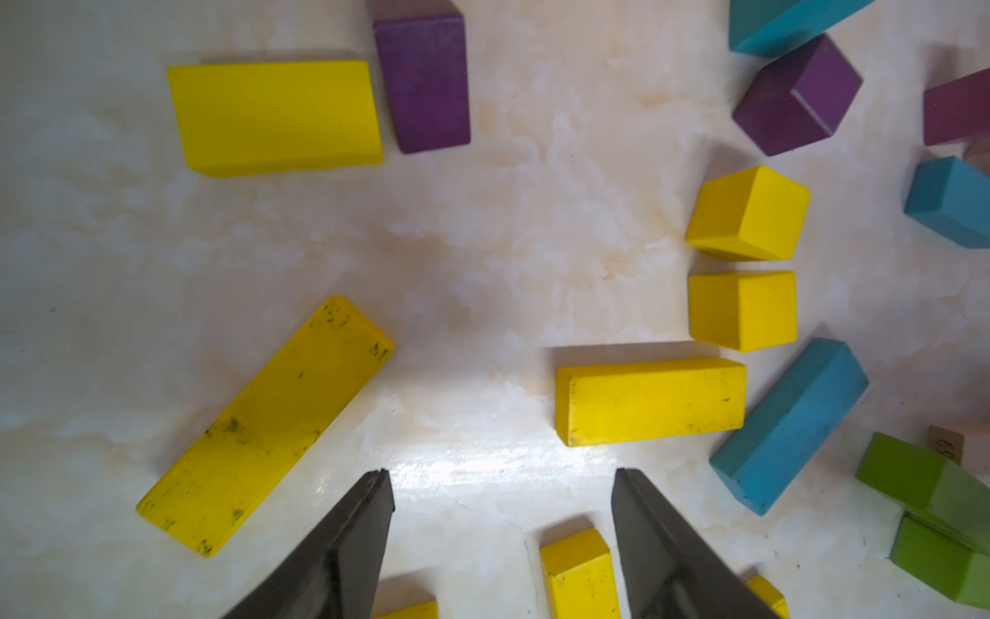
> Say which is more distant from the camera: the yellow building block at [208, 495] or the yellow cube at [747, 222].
Probably the yellow cube.
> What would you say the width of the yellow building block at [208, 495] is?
About 2.9 centimeters.
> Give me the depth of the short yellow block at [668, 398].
The camera is 15.4 centimeters from the short yellow block at [668, 398].
